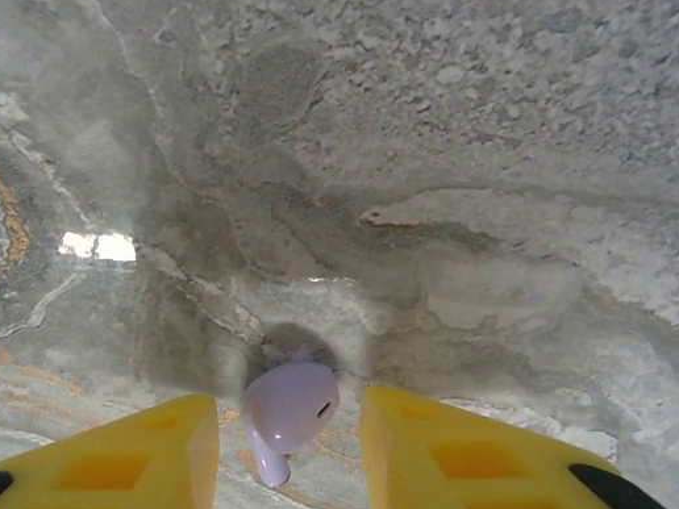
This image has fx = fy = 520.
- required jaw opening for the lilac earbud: 1.5 cm
